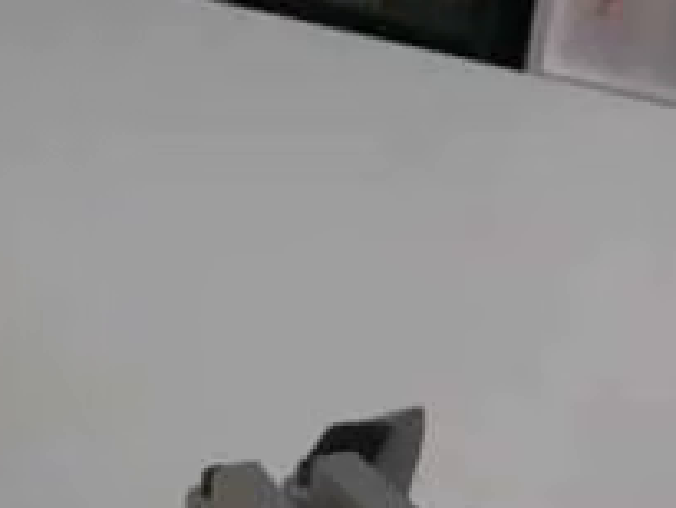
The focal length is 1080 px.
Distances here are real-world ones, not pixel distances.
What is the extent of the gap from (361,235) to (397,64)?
20.9cm

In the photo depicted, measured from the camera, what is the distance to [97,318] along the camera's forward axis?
1.377 feet

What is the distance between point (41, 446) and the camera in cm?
36.1

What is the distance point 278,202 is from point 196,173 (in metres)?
0.04

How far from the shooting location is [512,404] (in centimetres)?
38.6

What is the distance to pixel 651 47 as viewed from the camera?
156.4cm

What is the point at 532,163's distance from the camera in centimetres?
55.4

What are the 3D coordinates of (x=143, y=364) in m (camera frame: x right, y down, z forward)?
(-0.063, 0.037, 0.398)

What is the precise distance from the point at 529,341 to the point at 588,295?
0.05 metres

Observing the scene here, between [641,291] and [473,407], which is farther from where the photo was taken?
[641,291]

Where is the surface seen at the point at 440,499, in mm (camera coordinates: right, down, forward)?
(33, 76, 345)

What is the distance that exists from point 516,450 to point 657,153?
0.872 ft

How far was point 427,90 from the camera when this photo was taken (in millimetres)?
626

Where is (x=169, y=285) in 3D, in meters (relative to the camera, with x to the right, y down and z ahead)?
(-0.061, 0.011, 0.441)

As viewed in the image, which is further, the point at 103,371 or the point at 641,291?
the point at 641,291

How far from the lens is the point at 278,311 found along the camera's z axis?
42.9 centimetres

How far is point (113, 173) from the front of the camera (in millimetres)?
514

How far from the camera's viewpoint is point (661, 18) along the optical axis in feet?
5.04

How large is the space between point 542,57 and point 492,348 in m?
1.26
